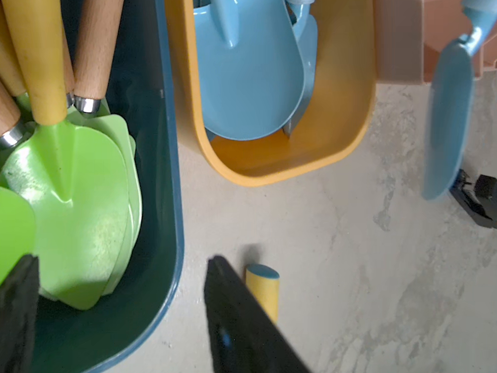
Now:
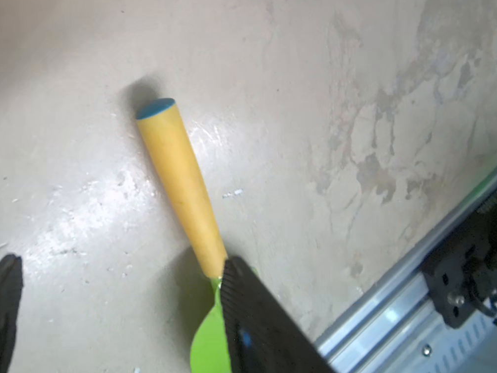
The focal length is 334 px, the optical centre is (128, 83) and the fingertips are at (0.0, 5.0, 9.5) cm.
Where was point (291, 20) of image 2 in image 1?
[340, 253]
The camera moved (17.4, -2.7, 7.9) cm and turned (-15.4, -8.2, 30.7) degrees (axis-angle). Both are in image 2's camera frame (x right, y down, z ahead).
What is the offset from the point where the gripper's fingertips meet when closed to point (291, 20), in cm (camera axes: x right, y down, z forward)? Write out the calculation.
In image 1: (340, 253)
Lens distortion: small
With the camera's turn undone = (340, 253) rotated by (15.4, 8.2, -30.7) degrees = (439, 20)
Disparity in x = 439 - 291 = 148 px
Pixels from centre = 439 - 128 = 311 px
Depth = (focal length × move right - pixels from centre × move ahead) / disparity = (334 × 17.4 - 311 × 7.9) / 148 = (5811.6 - 2456.9) / 148 = 3354.7 / 148 = 22.7 cm
Right of the camera ≈ 11.1 cm
Down from the camera ≈ -4.0 cm
Offset = (right, down, depth) - fingertips = (11.1, -4.0, 22.7) - (0.0, 5.0, 9.5) = (11.1, -9.0, 13.2) cm
Between the fingers? no
